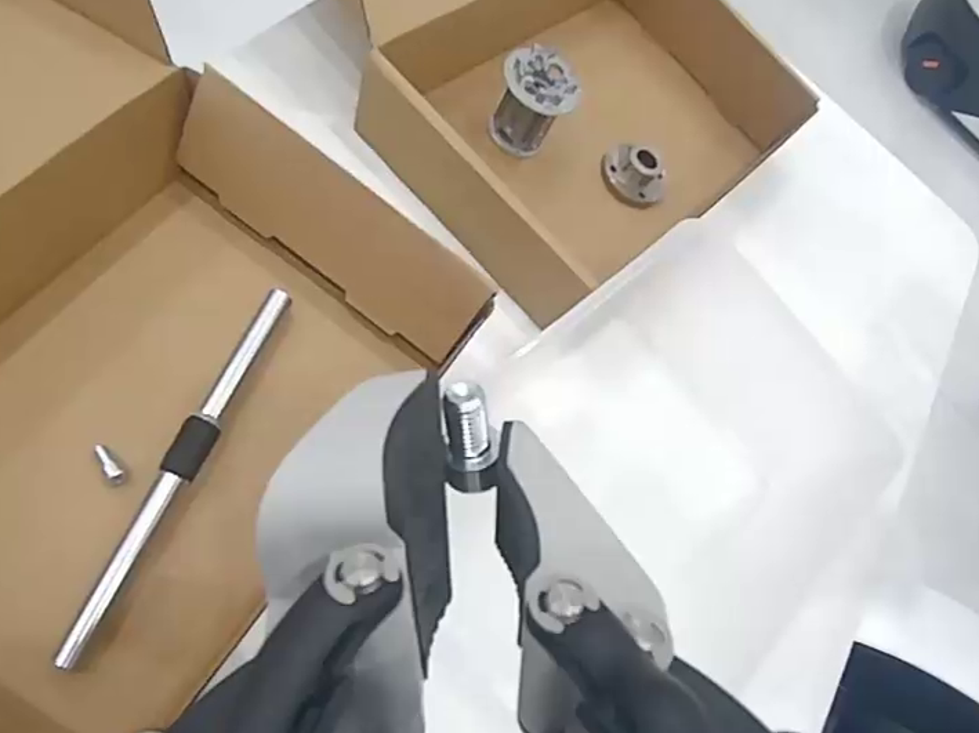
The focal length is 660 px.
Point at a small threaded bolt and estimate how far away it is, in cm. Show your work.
Position in the image: (467, 436)
Edges: (465, 383), (476, 493)
Apparent size = √((476 − 465)² + (493 − 383)²) = 111 px
Physical size ≈ 2.2 cm
Depth = focal length × physical size ÷ apparent size = 660 × 2.2 ÷ 111 = 13.1 cm
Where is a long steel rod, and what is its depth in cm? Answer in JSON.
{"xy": [165, 499], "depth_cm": 34.2}
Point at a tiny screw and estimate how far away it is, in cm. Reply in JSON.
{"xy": [111, 464], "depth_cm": 34.1}
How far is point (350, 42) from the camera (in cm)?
49.1
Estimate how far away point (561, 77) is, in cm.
46.8
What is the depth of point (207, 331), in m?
0.39
